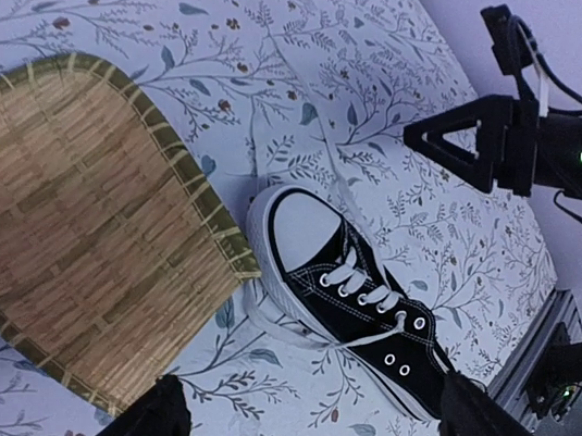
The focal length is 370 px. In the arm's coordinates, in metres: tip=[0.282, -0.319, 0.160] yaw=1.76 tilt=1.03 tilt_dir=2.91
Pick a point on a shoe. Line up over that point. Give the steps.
Shoe: pixel (324, 276)
Going straight down, the gripper lands at: (178, 379)
Gap right in the image: about 0.083 m
Gap up in the image: about 0.074 m
Image right, in the arm's axes = (cos(yaw), sin(yaw)) = (cos(1.76), sin(1.76)) = (-0.188, 0.982)
Image up, in the arm's axes = (-sin(yaw), cos(yaw)) = (-0.982, -0.188)
Move = gap right * image right + gap up * image up = 0.083 * (-0.188, 0.982) + 0.074 * (-0.982, -0.188) = (-0.088, 0.068) m
New position = tip + move = (0.282, -0.319) + (-0.088, 0.068) = (0.194, -0.251) m
Length of the move = sqrt((-0.088)^2 + 0.068^2) = 0.111 m
Lined up before moving (within 0.02 m)? 0.111 >= 0.02, so no
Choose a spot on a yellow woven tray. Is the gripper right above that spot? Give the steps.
Yellow woven tray: pixel (107, 249)
Going straight down, the gripper lands at: (178, 379)
Gap right in the image: about -0.057 m
Gap up in the image: about 0.071 m
Image right, in the arm's axes = (cos(yaw), sin(yaw)) = (cos(1.76), sin(1.76)) = (-0.188, 0.982)
Image up, in the arm's axes = (-sin(yaw), cos(yaw)) = (-0.982, -0.188)
Move = gap right * image right + gap up * image up = -0.057 * (-0.188, 0.982) + 0.071 * (-0.982, -0.188) = (-0.059, -0.069) m
New position = tip + move = (0.282, -0.319) + (-0.059, -0.069) = (0.223, -0.388) m
Length of the move = sqrt((-0.059)^2 + (-0.069)^2) = 0.091 m
Lined up (within 0.02 m)? 0.091 >= 0.02, so no
